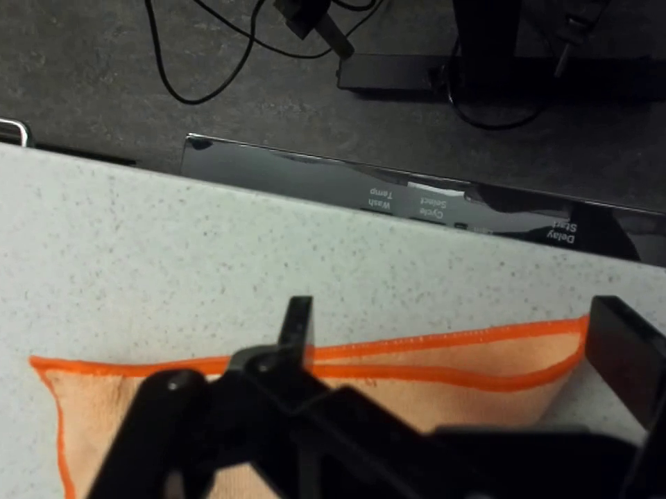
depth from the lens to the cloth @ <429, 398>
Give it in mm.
Around 207 millimetres.
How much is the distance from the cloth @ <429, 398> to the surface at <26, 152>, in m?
Around 0.252 metres, point to point.
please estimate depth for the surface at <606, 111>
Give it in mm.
I'd say 971 millimetres.
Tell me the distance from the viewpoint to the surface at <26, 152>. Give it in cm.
Looks like 28.7 centimetres.
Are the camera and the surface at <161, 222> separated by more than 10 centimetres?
yep
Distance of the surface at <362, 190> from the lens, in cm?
Estimated at 29.4 centimetres.
